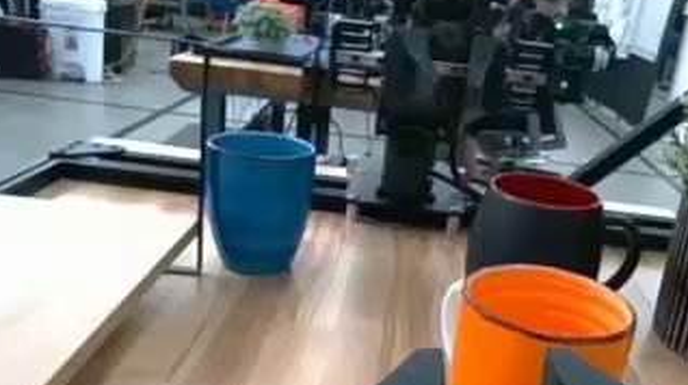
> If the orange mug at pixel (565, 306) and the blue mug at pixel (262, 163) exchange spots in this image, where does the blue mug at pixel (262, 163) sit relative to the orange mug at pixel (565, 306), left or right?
Right
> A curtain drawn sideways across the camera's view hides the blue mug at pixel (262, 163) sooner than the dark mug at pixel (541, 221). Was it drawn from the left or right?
Left
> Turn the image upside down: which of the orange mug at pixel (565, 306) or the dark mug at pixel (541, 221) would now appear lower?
The dark mug
